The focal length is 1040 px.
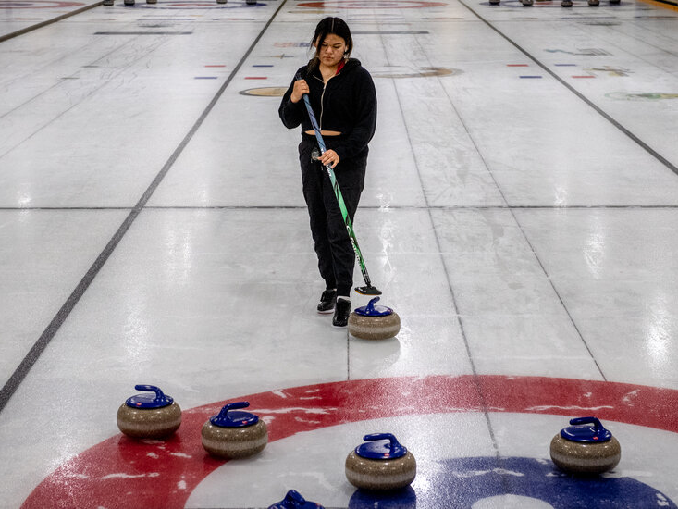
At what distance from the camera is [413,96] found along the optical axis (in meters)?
12.7

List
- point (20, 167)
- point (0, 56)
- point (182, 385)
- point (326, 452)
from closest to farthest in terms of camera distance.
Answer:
point (326, 452) < point (182, 385) < point (20, 167) < point (0, 56)

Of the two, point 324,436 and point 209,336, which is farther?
point 209,336

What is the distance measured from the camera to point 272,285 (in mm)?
5973

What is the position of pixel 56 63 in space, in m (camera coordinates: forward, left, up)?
(15.73, 4.25, 2.88)

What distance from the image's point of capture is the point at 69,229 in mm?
7122

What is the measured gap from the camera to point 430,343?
503cm

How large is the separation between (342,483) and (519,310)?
2.16m

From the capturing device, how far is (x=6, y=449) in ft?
13.0

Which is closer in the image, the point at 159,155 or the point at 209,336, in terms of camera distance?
the point at 209,336

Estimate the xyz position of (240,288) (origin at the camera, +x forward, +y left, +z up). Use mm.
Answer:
(5929, 563, -192)

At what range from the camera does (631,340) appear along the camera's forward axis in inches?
199

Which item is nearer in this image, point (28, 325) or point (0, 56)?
point (28, 325)

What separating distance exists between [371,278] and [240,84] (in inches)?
322

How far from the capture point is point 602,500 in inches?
137

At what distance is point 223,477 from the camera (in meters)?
3.67

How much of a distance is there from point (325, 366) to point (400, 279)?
1412mm

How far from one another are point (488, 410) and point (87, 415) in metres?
1.63

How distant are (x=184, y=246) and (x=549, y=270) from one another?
2.31 meters

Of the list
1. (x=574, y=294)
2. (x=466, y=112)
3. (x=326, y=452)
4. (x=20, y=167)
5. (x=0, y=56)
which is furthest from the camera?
(x=0, y=56)

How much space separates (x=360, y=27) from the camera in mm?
21340

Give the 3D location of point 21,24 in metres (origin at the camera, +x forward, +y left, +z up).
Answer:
(21.39, 6.49, 4.71)

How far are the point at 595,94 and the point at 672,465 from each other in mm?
9553
